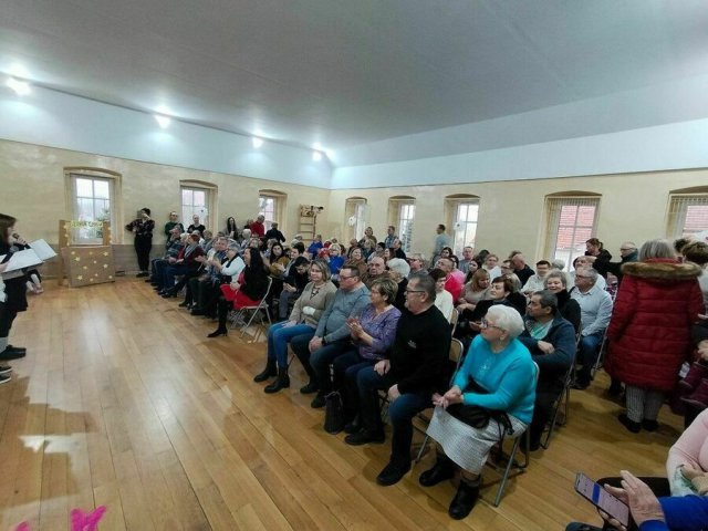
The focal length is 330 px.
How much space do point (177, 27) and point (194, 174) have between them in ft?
17.8

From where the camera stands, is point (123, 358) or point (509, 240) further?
point (509, 240)

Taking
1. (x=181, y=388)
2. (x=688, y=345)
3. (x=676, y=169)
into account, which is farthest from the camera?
(x=676, y=169)

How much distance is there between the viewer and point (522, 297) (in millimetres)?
3061

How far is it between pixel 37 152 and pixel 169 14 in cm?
546

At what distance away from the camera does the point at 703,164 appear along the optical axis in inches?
190

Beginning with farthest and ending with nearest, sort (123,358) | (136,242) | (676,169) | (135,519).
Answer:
(136,242) → (676,169) → (123,358) → (135,519)

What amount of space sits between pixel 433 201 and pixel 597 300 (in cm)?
580

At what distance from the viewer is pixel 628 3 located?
9.82ft

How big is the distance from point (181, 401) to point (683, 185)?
734 centimetres

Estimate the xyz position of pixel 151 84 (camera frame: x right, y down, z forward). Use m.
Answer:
(-3.78, -3.37, 6.06)

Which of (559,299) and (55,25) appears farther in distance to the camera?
(55,25)

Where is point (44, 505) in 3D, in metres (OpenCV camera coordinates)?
(-1.67, 1.30, 1.76)

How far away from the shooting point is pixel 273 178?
10.5 meters

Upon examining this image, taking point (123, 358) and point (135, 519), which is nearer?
point (135, 519)

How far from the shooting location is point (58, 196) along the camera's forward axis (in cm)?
721

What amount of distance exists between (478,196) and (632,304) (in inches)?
219

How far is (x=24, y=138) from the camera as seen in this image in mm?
6672

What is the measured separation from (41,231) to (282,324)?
7226 mm

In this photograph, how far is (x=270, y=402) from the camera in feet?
9.48

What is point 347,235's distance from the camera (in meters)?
11.6

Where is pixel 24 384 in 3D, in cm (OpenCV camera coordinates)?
(-297, 107, 294)

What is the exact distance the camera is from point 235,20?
12.5 ft
